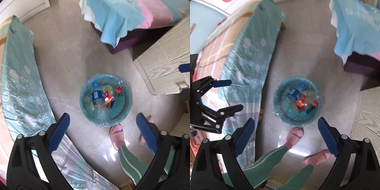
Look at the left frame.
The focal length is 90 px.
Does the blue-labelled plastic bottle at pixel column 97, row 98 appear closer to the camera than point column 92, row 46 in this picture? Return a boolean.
True

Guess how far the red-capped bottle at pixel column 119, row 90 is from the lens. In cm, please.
Roughly 44.0 cm

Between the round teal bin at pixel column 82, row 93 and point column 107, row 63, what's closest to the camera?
The round teal bin at pixel column 82, row 93

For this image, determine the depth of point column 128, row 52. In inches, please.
Roughly 27.0 in

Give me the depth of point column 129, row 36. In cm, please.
Roughly 43.8 cm

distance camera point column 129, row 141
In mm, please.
Roughly 650 mm

